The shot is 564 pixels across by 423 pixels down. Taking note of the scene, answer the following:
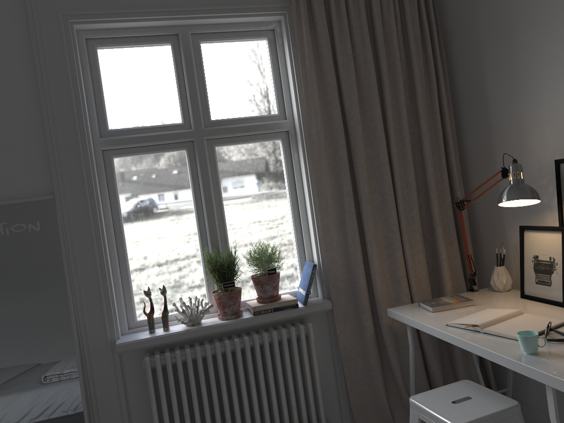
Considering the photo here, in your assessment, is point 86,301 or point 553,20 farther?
point 86,301

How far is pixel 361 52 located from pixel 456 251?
46.8 inches

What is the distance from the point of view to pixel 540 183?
2231mm

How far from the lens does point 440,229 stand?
260 cm

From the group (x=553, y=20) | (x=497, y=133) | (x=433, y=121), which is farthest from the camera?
(x=433, y=121)

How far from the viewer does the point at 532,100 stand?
7.25ft

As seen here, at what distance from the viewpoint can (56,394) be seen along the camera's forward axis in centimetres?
222

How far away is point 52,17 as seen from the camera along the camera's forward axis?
2.29 metres

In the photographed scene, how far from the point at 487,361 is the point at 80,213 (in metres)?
2.23

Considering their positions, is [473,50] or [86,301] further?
[473,50]

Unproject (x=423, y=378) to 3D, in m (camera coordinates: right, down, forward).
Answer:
(0.75, 0.89, 2.58)

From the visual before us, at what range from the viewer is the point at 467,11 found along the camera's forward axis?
8.35 ft

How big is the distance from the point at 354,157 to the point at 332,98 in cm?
32

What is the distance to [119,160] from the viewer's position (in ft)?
8.17

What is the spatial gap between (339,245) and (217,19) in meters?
1.33

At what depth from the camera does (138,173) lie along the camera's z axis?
2.51 m

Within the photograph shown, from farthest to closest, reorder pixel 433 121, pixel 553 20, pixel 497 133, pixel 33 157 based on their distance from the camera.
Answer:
pixel 433 121, pixel 497 133, pixel 33 157, pixel 553 20

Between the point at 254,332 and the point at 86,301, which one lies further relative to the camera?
the point at 254,332

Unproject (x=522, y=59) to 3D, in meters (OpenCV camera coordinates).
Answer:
(1.10, -0.69, 2.23)

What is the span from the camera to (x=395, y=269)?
8.47 ft

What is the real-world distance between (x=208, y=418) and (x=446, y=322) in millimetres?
1202

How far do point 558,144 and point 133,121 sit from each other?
79.0 inches

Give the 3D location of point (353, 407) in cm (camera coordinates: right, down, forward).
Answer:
(38, 105, 258)
